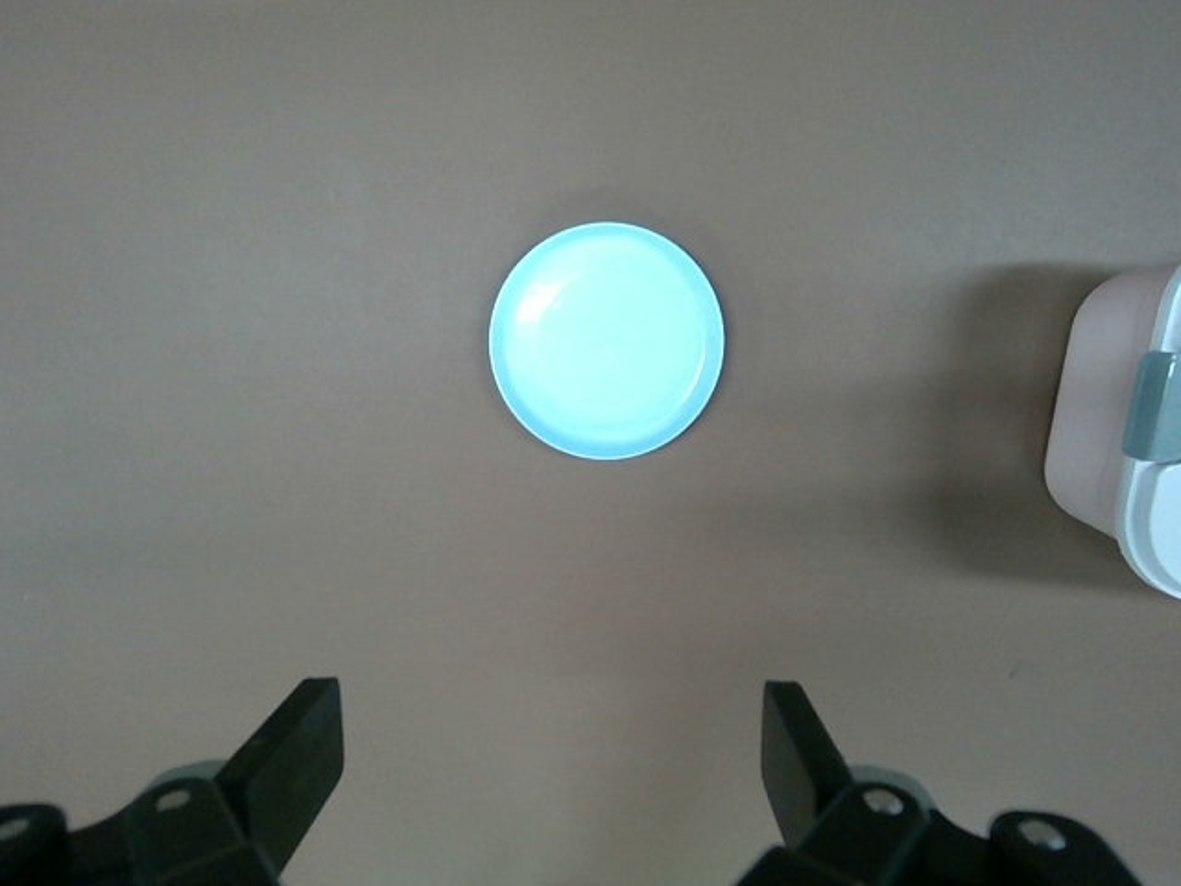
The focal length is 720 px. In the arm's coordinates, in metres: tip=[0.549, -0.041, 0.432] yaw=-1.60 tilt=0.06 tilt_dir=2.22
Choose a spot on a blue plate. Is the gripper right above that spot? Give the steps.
Blue plate: at (604, 336)
Spot straight below the gripper: (609, 459)
Error right in the image: about -0.002 m
Error up in the image: about 0.101 m
Image right, in the arm's axes = (cos(yaw), sin(yaw)) = (cos(-1.60), sin(-1.60)) = (-0.029, -1.000)
Image up, in the arm's axes = (-sin(yaw), cos(yaw)) = (1.000, -0.029)
Move = error right * image right + error up * image up = -0.002 * (-0.029, -1.000) + 0.101 * (1.000, -0.029) = (0.101, -0.001) m
Goal = tip + move = (0.549, -0.041) + (0.101, -0.001) = (0.650, -0.042) m
Length of the move = sqrt(0.101^2 + (-0.001)^2) = 0.101 m
Lined up (within 0.02 m)? 0.101 >= 0.02, so no
